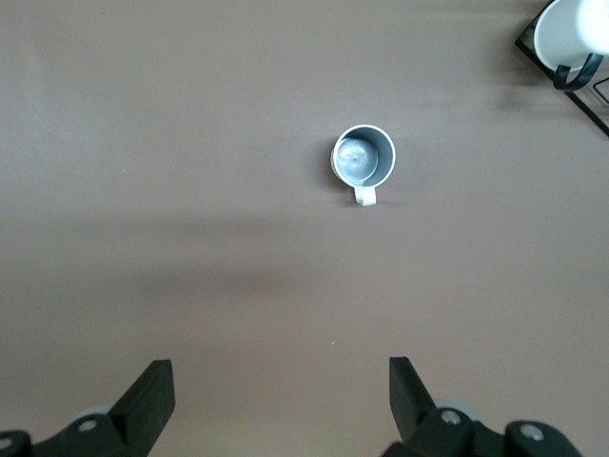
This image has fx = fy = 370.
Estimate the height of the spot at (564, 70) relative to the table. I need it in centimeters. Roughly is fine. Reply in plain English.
Its height is 8 cm.
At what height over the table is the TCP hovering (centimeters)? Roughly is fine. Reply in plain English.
The drop is 43 cm.
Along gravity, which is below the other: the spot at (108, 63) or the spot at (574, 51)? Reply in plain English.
The spot at (108, 63) is lower.
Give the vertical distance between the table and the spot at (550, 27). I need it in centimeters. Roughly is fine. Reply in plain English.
It's 8 cm up.
